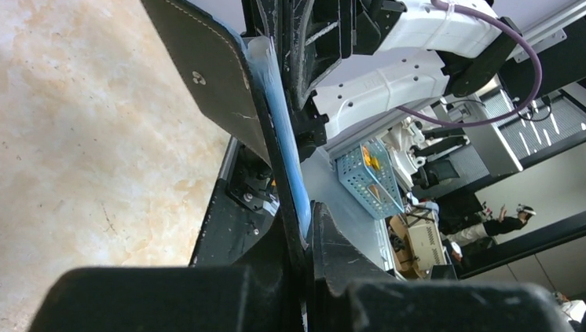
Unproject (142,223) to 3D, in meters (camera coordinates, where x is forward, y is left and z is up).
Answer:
(0.352, 0.154, -0.058)

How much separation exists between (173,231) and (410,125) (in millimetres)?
1181

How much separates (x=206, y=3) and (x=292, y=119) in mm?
389

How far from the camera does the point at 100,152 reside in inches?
13.90

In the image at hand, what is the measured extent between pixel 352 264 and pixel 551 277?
4841 mm

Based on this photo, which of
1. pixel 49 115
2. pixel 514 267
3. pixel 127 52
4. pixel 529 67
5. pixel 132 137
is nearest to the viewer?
pixel 49 115

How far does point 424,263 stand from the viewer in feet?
9.693

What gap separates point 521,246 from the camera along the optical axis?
3.873m

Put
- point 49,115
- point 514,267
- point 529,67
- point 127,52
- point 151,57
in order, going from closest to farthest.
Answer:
point 49,115 → point 127,52 → point 151,57 → point 529,67 → point 514,267

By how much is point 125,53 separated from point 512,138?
5085 mm

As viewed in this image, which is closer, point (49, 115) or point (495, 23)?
point (49, 115)

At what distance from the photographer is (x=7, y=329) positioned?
3.2cm

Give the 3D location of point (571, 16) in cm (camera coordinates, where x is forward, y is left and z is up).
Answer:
(67.1, -57.4, 30.8)

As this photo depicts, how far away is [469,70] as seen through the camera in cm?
46.5

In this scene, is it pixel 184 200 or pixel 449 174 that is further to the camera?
pixel 449 174

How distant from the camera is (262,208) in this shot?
0.532 m

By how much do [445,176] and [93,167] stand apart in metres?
4.307

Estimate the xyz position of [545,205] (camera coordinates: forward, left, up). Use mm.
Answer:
(3981, -3077, -484)

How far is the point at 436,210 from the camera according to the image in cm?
310.7

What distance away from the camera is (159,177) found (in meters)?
0.402

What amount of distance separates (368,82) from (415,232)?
111.35 inches

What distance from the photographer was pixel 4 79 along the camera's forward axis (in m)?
0.310

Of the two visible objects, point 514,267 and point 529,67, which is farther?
point 514,267
